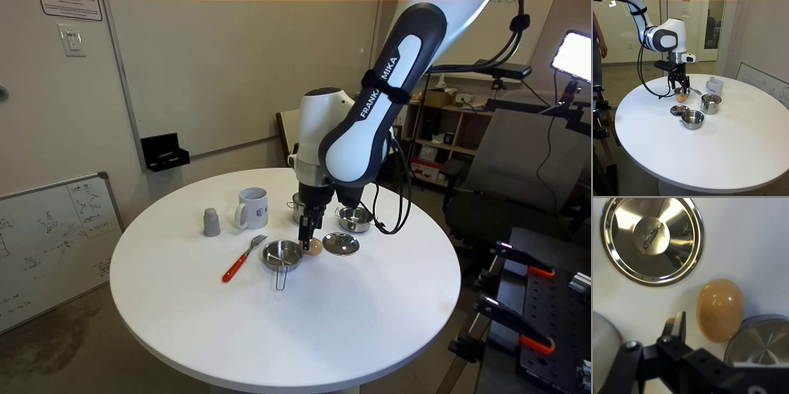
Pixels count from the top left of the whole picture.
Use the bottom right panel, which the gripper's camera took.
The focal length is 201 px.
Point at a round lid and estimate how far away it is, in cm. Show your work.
Pixel: (652, 239)
Edge pixels: (602, 241), (702, 241)
Size in the image = 702 - 602 = 100 px
Physical size ≈ 9.9 cm
Depth = focal length × physical size / size in the image = 201 × 9.9 / 100 = 19.9 cm
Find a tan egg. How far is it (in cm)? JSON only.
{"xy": [720, 310], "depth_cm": 17.3}
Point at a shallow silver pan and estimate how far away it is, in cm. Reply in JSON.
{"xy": [767, 342], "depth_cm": 20.3}
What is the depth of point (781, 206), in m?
0.18
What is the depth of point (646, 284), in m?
0.21
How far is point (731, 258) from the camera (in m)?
0.20
